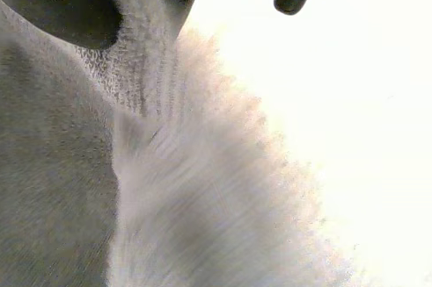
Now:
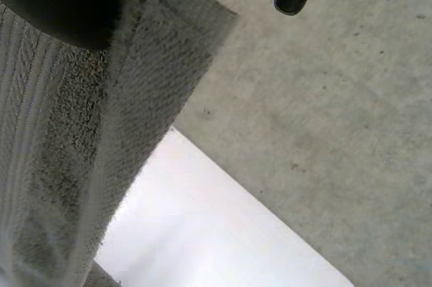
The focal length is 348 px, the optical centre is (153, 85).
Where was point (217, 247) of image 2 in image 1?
out of view
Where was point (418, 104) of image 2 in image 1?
out of view
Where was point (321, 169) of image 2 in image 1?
out of view
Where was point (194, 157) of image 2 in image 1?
out of view
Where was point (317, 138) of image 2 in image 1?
out of view
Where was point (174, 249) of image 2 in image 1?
out of view
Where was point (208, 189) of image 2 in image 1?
out of view
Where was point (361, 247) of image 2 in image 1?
out of view
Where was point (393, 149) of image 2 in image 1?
out of view
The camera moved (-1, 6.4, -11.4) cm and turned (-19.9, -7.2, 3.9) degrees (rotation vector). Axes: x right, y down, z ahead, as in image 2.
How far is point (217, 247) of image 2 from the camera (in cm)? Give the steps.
Same point in image 1: out of view, so can't triangulate
Estimated depth ≈ 55.6 cm
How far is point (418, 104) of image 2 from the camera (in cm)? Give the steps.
Same point in image 1: out of view, so can't triangulate
Estimated depth ≈ 58.0 cm
